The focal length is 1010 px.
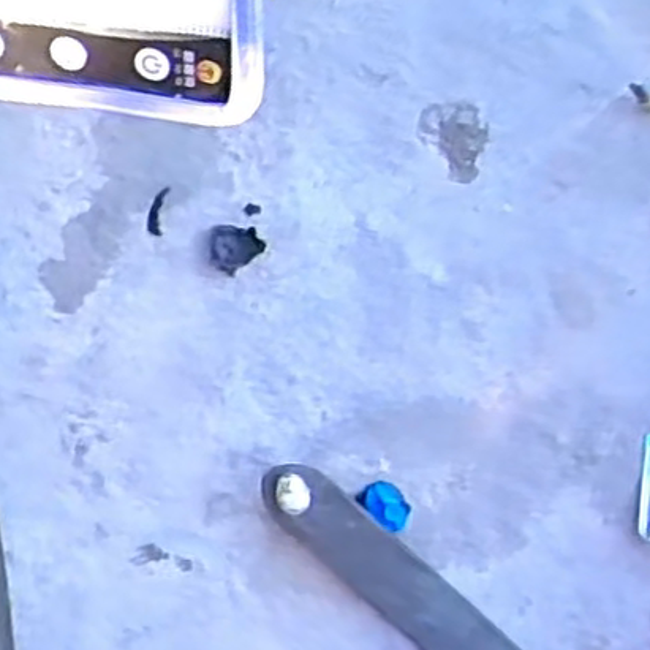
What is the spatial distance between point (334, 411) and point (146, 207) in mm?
204

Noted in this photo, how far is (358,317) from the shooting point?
756 millimetres

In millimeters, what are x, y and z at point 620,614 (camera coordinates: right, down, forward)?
(224, 219, 763)

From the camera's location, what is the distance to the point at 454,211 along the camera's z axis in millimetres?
762

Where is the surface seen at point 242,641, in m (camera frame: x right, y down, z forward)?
(-0.061, 0.236, 0.763)

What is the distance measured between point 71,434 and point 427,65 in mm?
378

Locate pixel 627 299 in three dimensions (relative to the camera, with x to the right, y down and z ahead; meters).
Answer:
(0.231, -0.019, 0.767)

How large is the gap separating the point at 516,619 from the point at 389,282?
0.274 metres

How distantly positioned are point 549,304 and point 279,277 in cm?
20.9

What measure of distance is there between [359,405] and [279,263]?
121mm

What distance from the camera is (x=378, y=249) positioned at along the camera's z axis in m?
0.756

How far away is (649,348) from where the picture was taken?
780mm

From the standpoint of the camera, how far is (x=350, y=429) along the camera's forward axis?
0.758m

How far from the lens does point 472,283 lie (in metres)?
0.763

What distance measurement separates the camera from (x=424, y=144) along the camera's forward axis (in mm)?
758

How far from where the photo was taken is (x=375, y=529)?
74.1 cm

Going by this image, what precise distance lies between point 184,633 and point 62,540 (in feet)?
0.372

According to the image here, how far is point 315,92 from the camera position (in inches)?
29.43
